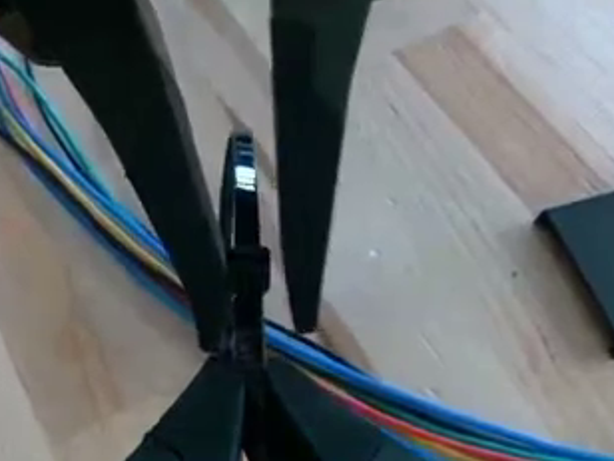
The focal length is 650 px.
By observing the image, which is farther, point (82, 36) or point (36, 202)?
point (36, 202)

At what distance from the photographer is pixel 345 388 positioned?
19.9cm

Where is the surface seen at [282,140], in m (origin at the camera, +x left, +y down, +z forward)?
(0.005, -0.015, 0.110)

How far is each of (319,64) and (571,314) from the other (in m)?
0.147

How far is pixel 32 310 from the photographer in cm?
20.2

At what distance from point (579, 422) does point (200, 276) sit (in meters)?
0.140

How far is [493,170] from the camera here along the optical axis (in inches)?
9.63

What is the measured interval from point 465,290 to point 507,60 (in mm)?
103

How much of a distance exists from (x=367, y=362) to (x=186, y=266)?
106mm

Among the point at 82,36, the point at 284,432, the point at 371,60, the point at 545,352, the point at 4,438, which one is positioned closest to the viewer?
the point at 284,432

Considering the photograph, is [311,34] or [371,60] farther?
[371,60]

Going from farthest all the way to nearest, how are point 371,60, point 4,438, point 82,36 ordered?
point 371,60 → point 4,438 → point 82,36

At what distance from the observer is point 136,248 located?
216 millimetres

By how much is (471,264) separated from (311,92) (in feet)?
0.433

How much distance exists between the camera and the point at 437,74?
0.266 meters

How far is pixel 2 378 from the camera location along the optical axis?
18.9 centimetres

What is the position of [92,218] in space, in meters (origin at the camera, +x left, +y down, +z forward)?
(0.076, -0.004, 0.221)

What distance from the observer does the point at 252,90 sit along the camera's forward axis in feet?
0.837

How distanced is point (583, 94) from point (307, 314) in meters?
0.189

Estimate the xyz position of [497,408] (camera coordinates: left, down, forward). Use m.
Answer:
(-0.055, 0.053, 0.201)

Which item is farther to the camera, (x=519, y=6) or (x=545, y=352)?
(x=519, y=6)

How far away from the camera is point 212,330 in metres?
0.115

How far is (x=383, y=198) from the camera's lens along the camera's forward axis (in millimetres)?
235
